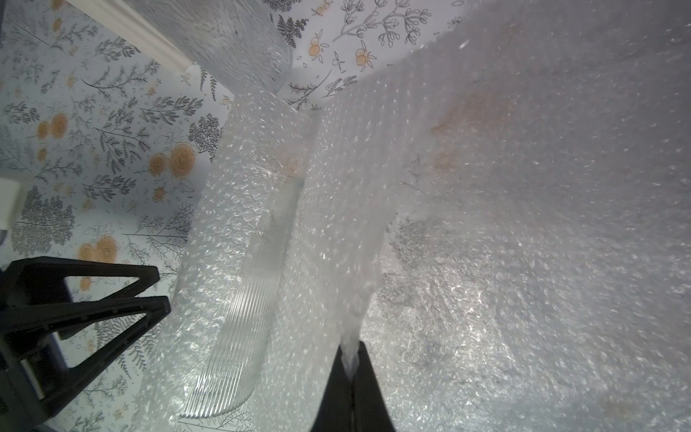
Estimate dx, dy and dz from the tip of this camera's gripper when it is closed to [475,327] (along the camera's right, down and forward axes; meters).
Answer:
(0.104, 0.034, 0.104)

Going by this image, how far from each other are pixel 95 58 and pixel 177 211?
27.6 cm

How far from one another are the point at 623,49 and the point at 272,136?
284 mm

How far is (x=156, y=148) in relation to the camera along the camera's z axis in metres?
0.32

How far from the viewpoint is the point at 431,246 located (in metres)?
0.22

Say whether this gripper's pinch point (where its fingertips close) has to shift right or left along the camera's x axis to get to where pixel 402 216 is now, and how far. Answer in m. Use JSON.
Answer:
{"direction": "right", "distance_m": 0.050}

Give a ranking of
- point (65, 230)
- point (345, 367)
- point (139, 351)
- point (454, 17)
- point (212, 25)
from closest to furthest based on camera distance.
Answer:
point (345, 367) → point (212, 25) → point (454, 17) → point (139, 351) → point (65, 230)

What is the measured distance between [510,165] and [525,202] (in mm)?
30

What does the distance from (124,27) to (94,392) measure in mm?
427

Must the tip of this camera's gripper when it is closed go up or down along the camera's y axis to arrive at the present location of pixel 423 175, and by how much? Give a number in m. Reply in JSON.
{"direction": "up", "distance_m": 0.087}

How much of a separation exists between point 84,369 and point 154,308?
46mm

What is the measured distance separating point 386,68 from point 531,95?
0.428 feet

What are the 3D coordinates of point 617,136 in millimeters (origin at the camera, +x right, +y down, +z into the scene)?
(199, -56, 179)

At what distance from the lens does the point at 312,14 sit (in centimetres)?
27.3

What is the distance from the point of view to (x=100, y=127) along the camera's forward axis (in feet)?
1.16

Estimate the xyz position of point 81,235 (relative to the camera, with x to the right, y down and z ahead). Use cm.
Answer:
(-38.7, 2.4, 35.0)

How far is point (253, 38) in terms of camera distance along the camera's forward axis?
23.0cm

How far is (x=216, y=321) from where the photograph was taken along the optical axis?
0.20 m

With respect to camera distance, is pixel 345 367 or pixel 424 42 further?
pixel 424 42

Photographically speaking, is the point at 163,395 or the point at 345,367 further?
the point at 163,395

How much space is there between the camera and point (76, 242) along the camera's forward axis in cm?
35.1

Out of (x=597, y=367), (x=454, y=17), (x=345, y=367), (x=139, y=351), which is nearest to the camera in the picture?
(x=345, y=367)

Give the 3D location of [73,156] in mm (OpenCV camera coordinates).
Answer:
(-413, -86, 363)

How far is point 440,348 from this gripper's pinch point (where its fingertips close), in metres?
0.15

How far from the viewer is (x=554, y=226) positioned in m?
0.19

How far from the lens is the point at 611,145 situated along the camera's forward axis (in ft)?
0.59

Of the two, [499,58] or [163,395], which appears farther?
[499,58]
